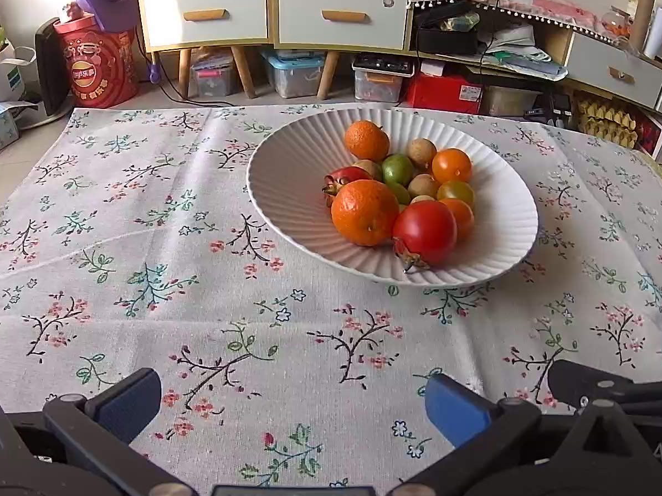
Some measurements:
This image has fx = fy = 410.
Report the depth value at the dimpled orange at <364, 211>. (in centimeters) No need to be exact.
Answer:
24 centimeters
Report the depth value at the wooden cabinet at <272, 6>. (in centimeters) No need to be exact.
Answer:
96 centimeters
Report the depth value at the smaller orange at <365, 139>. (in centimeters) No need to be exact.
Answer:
30 centimeters
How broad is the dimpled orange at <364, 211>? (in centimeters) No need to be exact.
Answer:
4 centimeters
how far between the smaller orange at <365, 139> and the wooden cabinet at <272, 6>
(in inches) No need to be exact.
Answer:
37 inches
